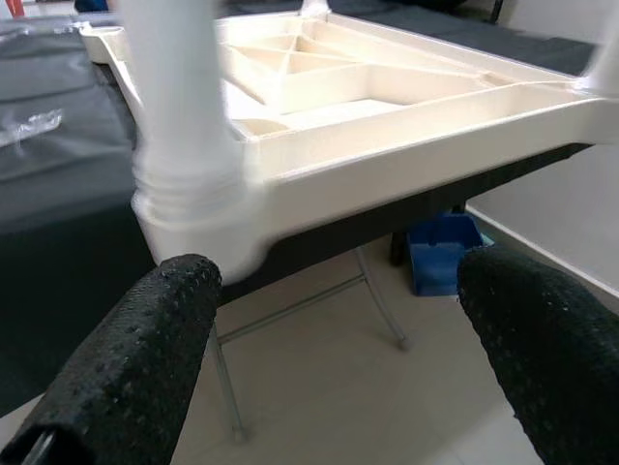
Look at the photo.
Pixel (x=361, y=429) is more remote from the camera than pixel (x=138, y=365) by 77.0 cm.
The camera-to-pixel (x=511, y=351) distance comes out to 7.8 cm.
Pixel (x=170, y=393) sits 6.8 cm from the camera.
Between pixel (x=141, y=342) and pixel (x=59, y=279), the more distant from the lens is pixel (x=59, y=279).
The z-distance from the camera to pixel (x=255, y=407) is 86.9 cm.
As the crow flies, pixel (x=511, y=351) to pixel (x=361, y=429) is 85.5 cm.
